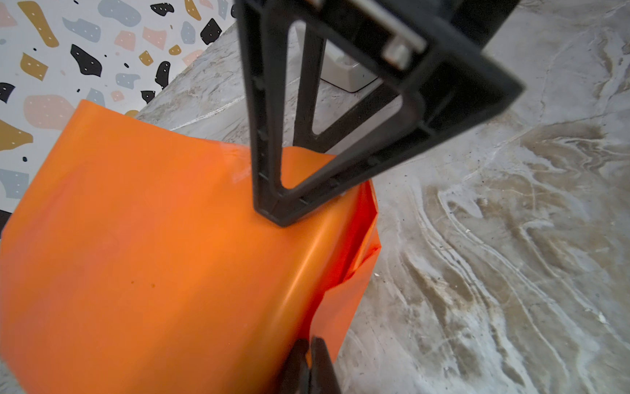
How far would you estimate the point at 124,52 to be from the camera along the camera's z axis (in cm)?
43.8

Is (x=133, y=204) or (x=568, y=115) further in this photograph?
(x=568, y=115)

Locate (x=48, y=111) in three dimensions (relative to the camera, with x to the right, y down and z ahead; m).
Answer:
(-0.398, -0.120, 0.370)

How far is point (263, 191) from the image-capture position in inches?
3.47

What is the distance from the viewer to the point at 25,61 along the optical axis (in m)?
0.349

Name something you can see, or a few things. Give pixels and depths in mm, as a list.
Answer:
- bright orange wrapping paper (138, 250): 115 mm

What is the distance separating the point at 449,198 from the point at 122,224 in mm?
200

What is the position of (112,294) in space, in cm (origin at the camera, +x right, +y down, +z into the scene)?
(-9.3, 4.2, 10.9)

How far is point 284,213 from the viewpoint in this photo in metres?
0.090

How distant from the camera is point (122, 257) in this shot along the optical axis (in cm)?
11.7

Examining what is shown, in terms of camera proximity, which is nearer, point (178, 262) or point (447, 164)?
point (178, 262)

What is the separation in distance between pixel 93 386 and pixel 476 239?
0.671 feet

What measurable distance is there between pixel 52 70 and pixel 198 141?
1.411 ft

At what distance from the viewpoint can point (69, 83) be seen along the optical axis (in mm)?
388

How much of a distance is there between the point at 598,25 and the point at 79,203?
0.433 metres

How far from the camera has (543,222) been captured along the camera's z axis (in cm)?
14.6

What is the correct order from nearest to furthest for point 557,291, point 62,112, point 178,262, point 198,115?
1. point 178,262
2. point 557,291
3. point 198,115
4. point 62,112

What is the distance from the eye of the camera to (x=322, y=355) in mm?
79
